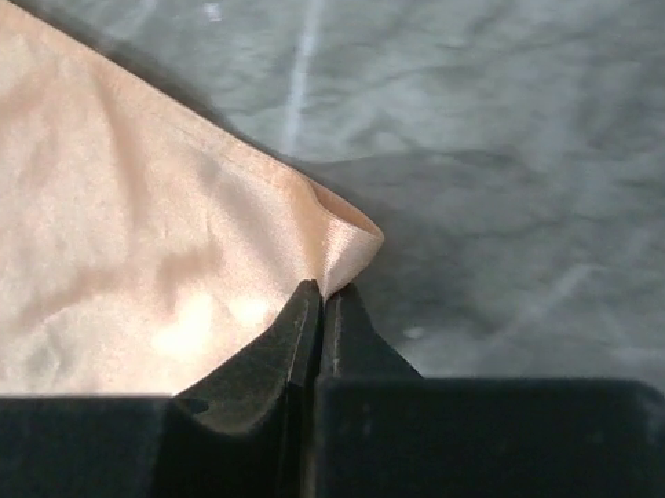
> distance camera the spot at pixel [581, 226]
Answer in cm. Round it.
13 cm
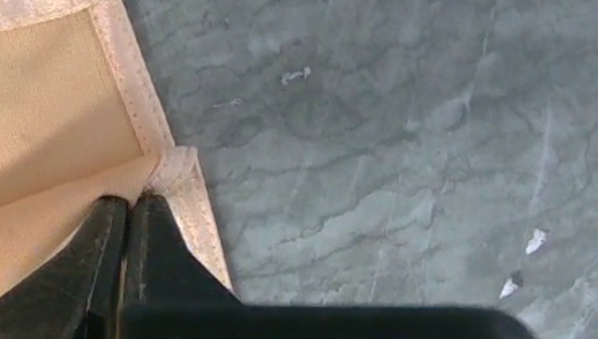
> distance camera the spot at pixel [232, 153]
Answer in cm. Round it.
17 cm
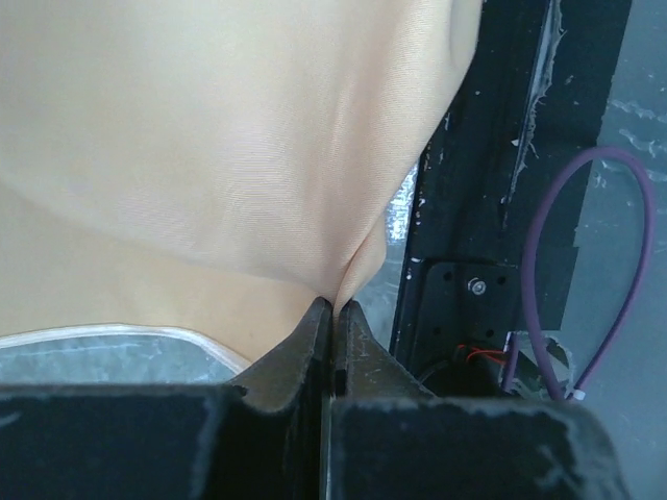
> distance camera the spot at pixel [575, 69]
Answer in cm. Round it.
28 cm
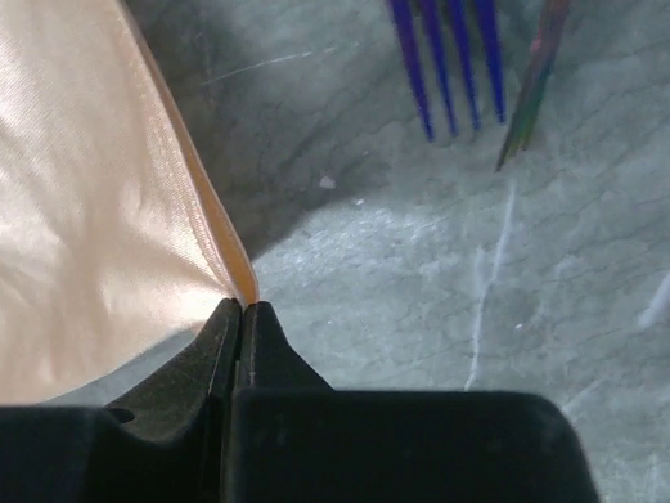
> distance camera the spot at pixel [68, 274]
Answer in cm. Round it.
21 cm
